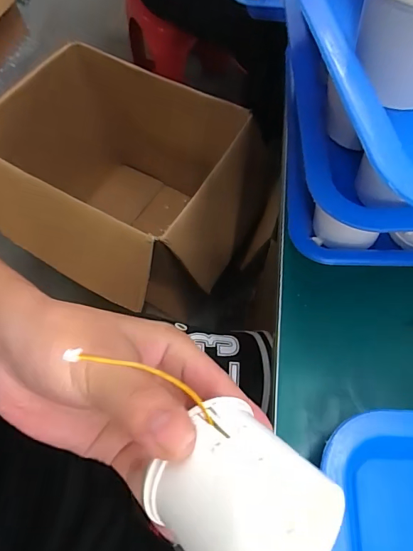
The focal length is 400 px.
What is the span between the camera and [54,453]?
1.096 feet

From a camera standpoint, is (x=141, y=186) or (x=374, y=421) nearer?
(x=374, y=421)

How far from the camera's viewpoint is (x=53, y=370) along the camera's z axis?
0.177 meters

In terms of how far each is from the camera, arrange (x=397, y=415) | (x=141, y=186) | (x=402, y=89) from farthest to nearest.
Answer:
(x=141, y=186)
(x=397, y=415)
(x=402, y=89)

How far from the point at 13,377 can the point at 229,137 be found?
0.808 meters

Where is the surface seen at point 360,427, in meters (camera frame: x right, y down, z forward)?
(0.085, 0.084, 0.215)

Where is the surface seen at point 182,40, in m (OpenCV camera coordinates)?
(-0.058, -0.594, 1.000)

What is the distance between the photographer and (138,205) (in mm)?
1242

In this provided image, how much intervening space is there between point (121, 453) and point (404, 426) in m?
0.151

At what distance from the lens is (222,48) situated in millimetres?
1013

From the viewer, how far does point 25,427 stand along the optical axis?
206mm

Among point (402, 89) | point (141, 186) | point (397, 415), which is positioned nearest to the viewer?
point (402, 89)

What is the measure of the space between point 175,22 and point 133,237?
0.630 meters

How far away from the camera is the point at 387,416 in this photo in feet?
0.707

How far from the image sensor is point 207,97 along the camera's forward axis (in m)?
0.839

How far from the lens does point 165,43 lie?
1.043m

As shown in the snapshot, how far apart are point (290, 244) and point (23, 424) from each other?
0.196m

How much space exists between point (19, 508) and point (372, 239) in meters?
0.340

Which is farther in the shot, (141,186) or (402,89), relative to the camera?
(141,186)

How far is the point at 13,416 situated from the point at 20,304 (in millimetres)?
55

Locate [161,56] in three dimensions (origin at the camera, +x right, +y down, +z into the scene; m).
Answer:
(-0.122, -0.614, 1.111)

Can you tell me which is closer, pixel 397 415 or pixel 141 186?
pixel 397 415

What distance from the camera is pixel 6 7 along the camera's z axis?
1.462 meters
